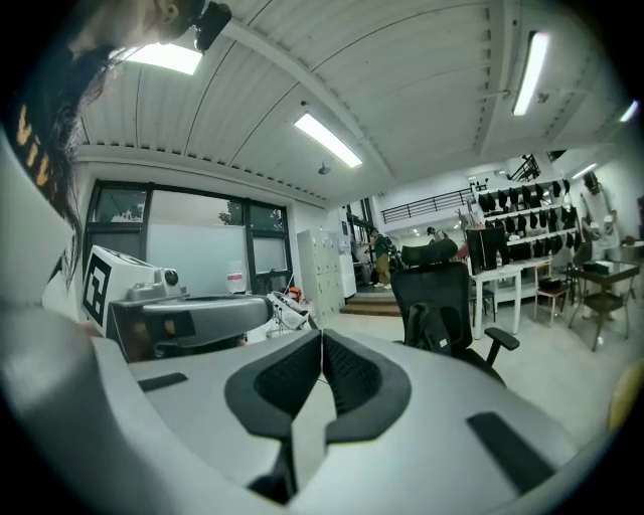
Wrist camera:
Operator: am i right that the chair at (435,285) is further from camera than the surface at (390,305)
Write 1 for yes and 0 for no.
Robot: 0
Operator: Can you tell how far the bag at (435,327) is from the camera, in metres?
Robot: 0.62 m
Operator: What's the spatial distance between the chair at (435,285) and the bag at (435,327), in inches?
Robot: 12 in
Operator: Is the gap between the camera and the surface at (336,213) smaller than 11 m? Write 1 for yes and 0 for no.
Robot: 1
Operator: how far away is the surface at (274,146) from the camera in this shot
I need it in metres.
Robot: 1.83 m
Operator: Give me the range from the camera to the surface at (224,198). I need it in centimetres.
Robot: 237 cm
